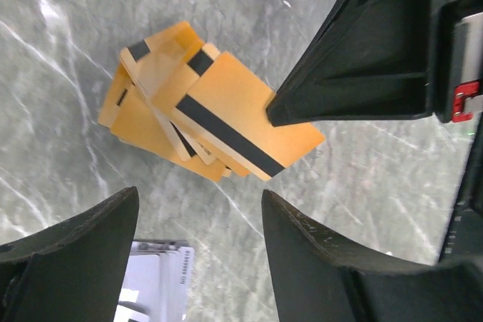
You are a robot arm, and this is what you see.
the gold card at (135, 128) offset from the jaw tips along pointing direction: 6.6 cm
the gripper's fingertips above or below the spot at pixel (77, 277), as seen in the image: above
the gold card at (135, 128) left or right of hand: left
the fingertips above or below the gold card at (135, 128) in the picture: below
